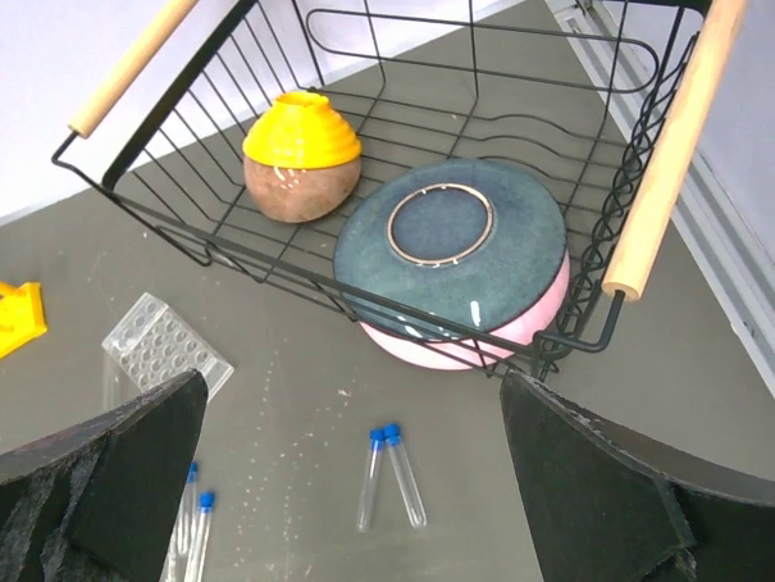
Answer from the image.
side-to-side offset of the speckled plate at (x=460, y=240) from fingertips
Answer: Roughly 85 millimeters right.
The speckled plate at (x=460, y=240): how far in front of the fingers, along the direction the hand points?
Answer: 237 millimeters from the fingertips.
Forward gap along the gripper's pointing direction between gripper tips and the test tube at (x=414, y=509)?
Answer: 61 millimeters along the approach axis.
How far away from the viewer does the long thin tube at (x=192, y=580) sit?
Answer: Looks like 452 millimeters.
to reach the test tube at (x=414, y=509) do the jaws go right? Return a boolean.
Answer: True
